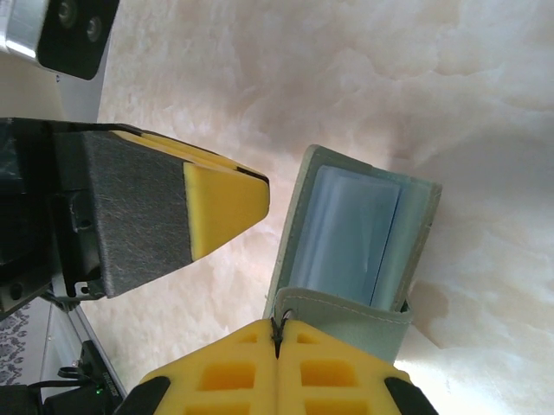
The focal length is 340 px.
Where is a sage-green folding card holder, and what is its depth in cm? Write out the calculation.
Pixel: (358, 220)
Edges: (283, 233), (413, 271)
Span in the image = √((413 - 283)² + (271 - 233)²) = 135 px
True span ≈ 5.4 cm
Distance from the camera = focal length × true span / span in the image = 340 × 5.4 / 135 = 13.6 cm
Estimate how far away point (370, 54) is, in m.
0.194
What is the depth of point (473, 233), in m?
0.154
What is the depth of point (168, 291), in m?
0.345
